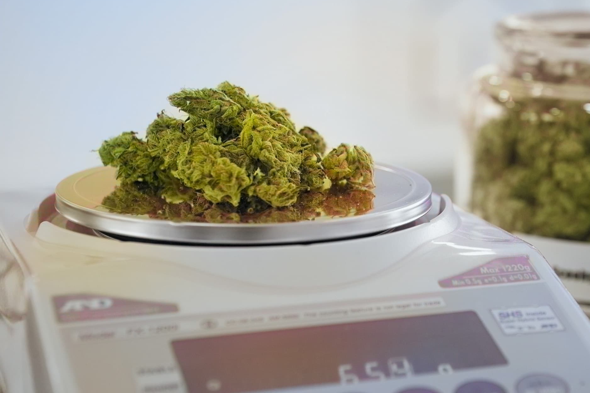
What distance is the warning text label on scale near [494, 273] from the camera at? Use centimetres. No need to be exact. Answer: 42
Range to the scale display screen near [335, 354]? Use centimetres. No need to be exact. Answer: 37
What's the spatial distance between the pink label on scale near [104, 308] and the round scale platform near [384, 213]? Use centimetres. No need to be exact. Answer: 10
Find the depth of the spot at [209, 181]. Use centimetres. No need to be exact. Answer: 41
Find the distance between the scale display screen near [335, 354] and the pile of cannabis bud near [235, 165]. Use centimetres. No need to be exact. Answer: 8
Give the depth of the pink label on scale near [104, 308] relative to the camera. Use centimetres. No need to be exact. Answer: 38
Could you estimate how far the round scale platform near [384, 213] is from the camera? Use centimetres. No need to be exact. Answer: 42
How long would a straight line from the spot at [174, 368] to the warning text label on scale near [494, 273] be? Use centimetres. No need to be exact. Answer: 12
